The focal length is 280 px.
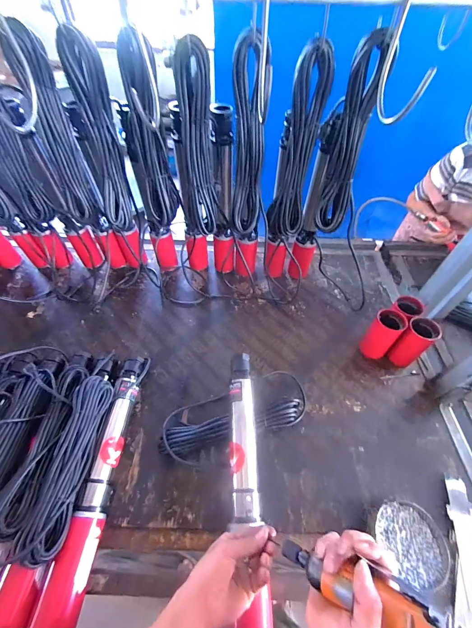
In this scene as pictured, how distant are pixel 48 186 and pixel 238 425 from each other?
2.389 ft

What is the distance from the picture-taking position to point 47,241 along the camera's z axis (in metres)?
0.952

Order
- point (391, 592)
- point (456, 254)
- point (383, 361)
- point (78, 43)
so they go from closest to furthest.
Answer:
point (391, 592) < point (78, 43) < point (456, 254) < point (383, 361)

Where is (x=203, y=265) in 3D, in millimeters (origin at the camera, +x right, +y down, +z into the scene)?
(-127, -192, 1083)

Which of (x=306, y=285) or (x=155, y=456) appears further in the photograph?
(x=306, y=285)

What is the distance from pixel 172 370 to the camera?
0.812 m

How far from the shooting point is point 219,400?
775mm

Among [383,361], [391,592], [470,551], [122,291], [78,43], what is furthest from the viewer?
[122,291]

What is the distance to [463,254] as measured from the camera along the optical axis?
690 millimetres

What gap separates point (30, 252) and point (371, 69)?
3.734 ft

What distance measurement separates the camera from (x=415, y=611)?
0.258 m

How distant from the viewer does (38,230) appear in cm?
92.6

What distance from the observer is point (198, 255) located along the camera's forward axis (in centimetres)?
104.5

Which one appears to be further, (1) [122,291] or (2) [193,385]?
(1) [122,291]

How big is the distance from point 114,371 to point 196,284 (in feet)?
1.386

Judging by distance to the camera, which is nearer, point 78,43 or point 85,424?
point 78,43

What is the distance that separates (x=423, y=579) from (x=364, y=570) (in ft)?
1.388

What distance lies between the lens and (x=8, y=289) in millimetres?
1022

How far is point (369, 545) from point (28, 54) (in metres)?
0.880

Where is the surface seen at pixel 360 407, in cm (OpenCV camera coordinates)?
(34.4, 25.8, 76.4)

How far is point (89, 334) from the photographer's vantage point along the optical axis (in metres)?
0.940

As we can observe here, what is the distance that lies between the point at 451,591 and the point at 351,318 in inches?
26.75

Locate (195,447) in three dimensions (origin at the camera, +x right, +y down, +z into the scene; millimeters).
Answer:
(-98, 326, 672)
